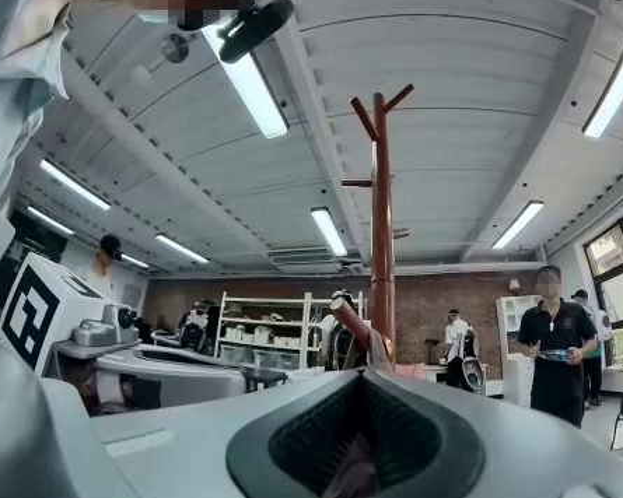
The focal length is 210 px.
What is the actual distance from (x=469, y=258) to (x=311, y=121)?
12.311ft

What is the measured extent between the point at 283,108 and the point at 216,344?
4.421 metres

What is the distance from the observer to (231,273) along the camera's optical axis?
17.433 feet

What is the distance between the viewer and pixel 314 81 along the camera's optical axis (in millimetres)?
1443

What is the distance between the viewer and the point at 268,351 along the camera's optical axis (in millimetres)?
4053

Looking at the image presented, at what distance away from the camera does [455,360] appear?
2.372 metres

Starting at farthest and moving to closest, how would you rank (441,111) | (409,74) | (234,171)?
(234,171) > (441,111) > (409,74)

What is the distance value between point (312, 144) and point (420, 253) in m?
2.924

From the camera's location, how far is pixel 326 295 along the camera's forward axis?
4.346m

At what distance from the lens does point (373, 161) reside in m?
0.380

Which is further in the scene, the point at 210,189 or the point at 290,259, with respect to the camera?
the point at 290,259

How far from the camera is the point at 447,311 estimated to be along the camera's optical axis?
333.5 cm

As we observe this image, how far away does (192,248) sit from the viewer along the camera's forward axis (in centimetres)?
493.0

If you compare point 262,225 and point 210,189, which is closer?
point 210,189

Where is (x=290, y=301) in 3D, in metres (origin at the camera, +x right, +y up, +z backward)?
(-0.459, -1.090, -4.418)

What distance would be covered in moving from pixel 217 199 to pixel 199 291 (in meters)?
3.270

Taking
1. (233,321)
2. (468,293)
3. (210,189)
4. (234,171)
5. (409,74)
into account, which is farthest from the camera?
(233,321)

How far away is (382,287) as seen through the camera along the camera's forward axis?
0.871ft

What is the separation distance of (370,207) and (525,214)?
6.597 feet

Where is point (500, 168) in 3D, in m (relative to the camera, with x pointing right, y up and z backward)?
(2.015, 0.967, -1.703)

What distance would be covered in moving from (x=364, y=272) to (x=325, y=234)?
1.669 m

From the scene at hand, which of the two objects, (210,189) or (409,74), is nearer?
(409,74)

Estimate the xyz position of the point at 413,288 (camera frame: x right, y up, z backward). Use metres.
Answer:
(1.969, -0.768, -3.736)
